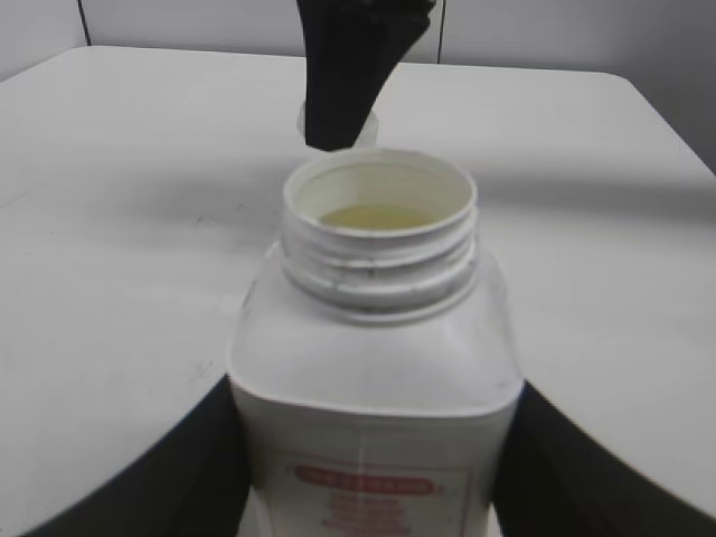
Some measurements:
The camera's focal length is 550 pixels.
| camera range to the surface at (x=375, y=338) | 3.8 inches |
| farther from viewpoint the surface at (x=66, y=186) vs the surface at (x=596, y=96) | the surface at (x=596, y=96) |
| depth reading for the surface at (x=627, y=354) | 9.6 inches |
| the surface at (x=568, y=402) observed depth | 8.7 inches |
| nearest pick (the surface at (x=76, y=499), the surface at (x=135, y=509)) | the surface at (x=135, y=509) |
